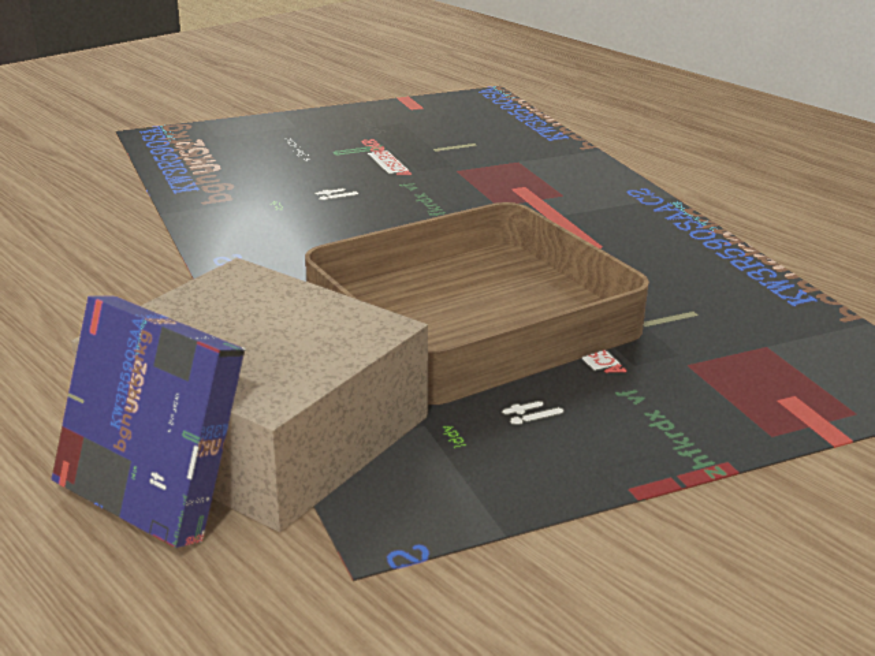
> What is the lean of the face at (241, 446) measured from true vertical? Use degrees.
0
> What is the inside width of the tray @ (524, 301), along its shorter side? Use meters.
0.129
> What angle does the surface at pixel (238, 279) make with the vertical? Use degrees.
90
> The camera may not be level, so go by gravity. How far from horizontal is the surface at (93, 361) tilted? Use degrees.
66
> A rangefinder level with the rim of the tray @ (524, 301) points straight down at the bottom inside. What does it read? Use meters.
0.027
